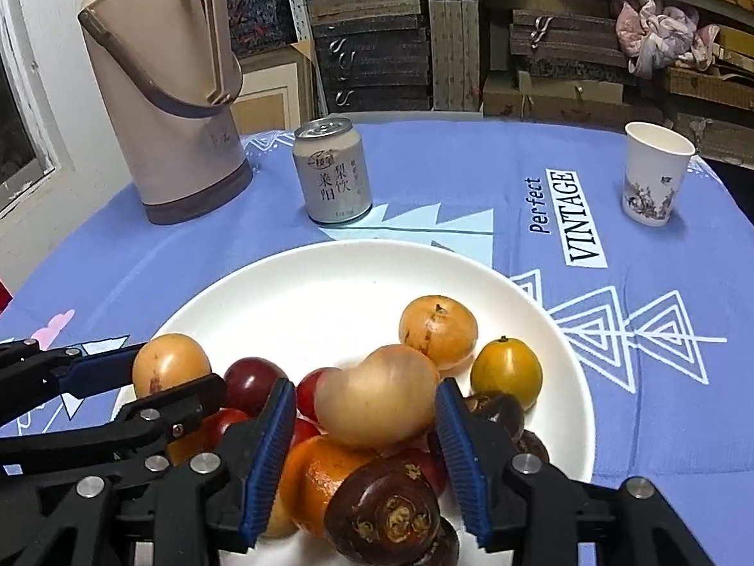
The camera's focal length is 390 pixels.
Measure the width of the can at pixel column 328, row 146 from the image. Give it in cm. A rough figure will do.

~6 cm

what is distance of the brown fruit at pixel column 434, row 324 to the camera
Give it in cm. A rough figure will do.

~20 cm

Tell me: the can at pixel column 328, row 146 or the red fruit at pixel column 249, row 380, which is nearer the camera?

the red fruit

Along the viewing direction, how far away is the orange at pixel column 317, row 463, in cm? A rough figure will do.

~14 cm

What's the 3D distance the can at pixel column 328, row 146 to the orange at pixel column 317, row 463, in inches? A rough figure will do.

~10 in

